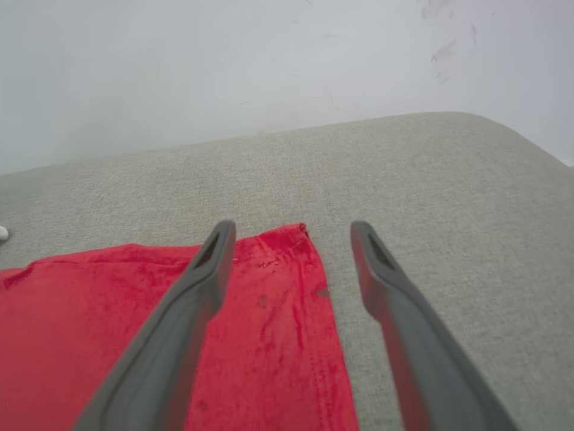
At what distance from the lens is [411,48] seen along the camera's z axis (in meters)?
0.511

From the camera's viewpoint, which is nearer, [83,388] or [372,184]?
[83,388]

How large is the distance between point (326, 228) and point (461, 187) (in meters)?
0.131

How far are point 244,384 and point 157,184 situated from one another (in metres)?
0.225

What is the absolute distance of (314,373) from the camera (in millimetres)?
153

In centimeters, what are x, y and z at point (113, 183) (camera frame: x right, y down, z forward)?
(-19.1, -3.5, 32.1)

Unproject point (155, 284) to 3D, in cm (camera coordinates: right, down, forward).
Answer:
(-8.8, 4.6, 19.5)

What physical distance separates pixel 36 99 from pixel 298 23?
1.579 feet

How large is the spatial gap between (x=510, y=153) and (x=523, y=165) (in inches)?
0.98

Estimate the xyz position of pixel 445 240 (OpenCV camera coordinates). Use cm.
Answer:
(11.5, 1.8, 21.1)

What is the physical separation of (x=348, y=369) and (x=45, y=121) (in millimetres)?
667

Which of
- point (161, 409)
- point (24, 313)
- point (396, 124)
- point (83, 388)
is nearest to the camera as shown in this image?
point (161, 409)

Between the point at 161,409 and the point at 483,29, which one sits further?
the point at 483,29

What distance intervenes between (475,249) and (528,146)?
0.198 meters

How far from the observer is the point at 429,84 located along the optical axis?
554 millimetres

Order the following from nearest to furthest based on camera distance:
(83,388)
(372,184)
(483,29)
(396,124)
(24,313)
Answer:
(83,388) < (24,313) < (372,184) < (396,124) < (483,29)

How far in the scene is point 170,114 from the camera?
54.7 centimetres

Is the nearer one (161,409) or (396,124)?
(161,409)

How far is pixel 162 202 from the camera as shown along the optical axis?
27.6 cm

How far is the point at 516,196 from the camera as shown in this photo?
0.241 metres

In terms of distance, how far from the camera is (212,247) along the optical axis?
9.3cm

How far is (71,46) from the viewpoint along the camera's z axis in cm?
46.1

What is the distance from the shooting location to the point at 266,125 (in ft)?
1.894
